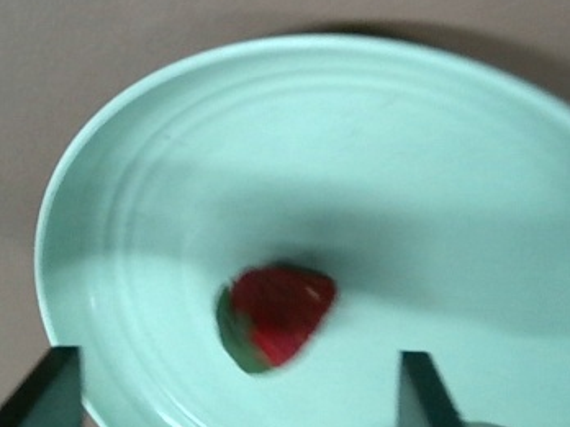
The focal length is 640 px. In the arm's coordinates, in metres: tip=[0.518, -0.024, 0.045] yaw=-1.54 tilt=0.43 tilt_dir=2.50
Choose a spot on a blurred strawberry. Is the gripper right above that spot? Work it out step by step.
Blurred strawberry: pixel (275, 316)
Going straight down, the gripper lands at: (265, 339)
Offset right in the image ≈ 0.001 m
Offset up in the image ≈ 0.005 m
Image right, in the arm's axes = (cos(yaw), sin(yaw)) = (cos(-1.54), sin(-1.54)) = (0.031, -1.000)
Image up, in the arm's axes = (-sin(yaw), cos(yaw)) = (1.000, 0.031)
Move = offset right × image right + offset up × image up = 0.001 × (0.031, -1.000) + 0.005 × (1.000, 0.031) = (0.005, -0.001) m
New position = tip + move = (0.518, -0.024) + (0.005, -0.001) = (0.523, -0.025) m
Length of the move = √(0.005² + (-0.001)²) = 0.005 m
Lined up (within 0.02 m)? 0.005 < 0.02, so yes
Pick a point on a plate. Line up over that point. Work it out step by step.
Plate: pixel (487, 233)
Going straight down, the gripper lands at: (265, 339)
Offset right in the image ≈ 0.058 m
Offset up in the image ≈ 0.030 m
Image right, in the arm's axes = (cos(yaw), sin(yaw)) = (cos(-1.54), sin(-1.54)) = (0.031, -1.000)
Image up, in the arm's axes = (-sin(yaw), cos(yaw)) = (1.000, 0.031)
Move = offset right × image right + offset up × image up = 0.058 × (0.031, -1.000) + 0.030 × (1.000, 0.031) = (0.032, -0.057) m
New position = tip + move = (0.518, -0.024) + (0.032, -0.057) = (0.550, -0.081) m
Length of the move = √(0.032² + (-0.057)²) = 0.065 m
Lined up already (within 0.02 m)? 0.065 ≥ 0.02, so no
